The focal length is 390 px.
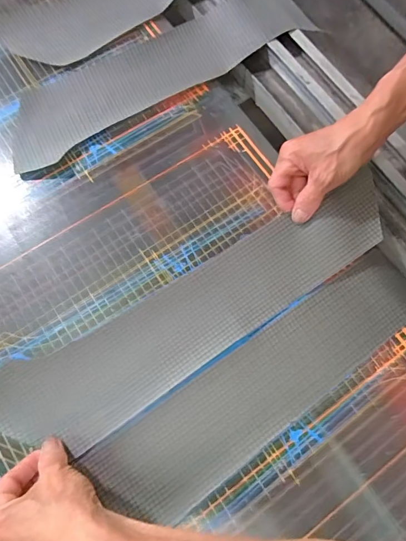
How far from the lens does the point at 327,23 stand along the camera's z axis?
1.42 metres

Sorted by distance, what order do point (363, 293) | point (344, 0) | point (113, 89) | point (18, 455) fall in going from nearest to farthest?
point (18, 455)
point (363, 293)
point (113, 89)
point (344, 0)

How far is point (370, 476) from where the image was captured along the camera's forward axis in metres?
0.39

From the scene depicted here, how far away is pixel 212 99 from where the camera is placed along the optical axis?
0.49 metres

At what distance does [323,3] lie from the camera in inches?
56.91

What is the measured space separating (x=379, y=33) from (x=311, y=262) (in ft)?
4.60

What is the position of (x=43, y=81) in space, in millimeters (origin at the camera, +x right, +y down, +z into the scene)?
(-206, -244, 496)

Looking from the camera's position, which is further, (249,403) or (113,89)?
(113,89)

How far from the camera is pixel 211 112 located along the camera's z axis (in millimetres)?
491

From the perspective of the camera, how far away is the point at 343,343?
0.42m

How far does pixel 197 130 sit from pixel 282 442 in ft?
1.22

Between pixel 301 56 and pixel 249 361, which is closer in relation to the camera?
pixel 249 361

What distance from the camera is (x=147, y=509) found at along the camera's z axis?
37.4 cm

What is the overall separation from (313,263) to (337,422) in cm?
16.8

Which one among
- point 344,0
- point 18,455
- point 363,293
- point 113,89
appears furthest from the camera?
point 344,0

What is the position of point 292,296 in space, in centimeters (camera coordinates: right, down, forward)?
(10.0, 2.8, 43.0)

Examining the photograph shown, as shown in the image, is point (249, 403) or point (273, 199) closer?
point (249, 403)

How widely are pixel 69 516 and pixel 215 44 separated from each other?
1.735 ft

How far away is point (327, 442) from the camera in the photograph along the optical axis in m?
0.40

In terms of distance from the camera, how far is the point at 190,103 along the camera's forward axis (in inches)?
19.42

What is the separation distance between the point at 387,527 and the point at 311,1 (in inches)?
66.58

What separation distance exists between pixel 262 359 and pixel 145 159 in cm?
27.3

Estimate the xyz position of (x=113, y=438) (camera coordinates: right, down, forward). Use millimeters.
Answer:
(-88, 166, 391)
